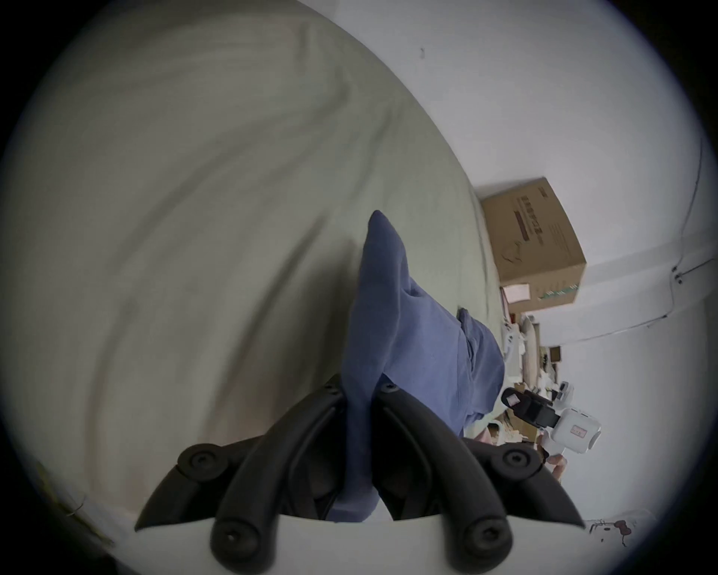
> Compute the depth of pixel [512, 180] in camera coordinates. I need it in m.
0.955m.
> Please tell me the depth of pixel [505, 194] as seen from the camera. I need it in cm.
104.1cm.
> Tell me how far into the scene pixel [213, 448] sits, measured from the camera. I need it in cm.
4.7cm.
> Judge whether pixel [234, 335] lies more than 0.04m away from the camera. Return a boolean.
True
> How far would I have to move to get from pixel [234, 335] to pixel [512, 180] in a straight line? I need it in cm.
147.4cm.
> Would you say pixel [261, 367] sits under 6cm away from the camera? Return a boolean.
False
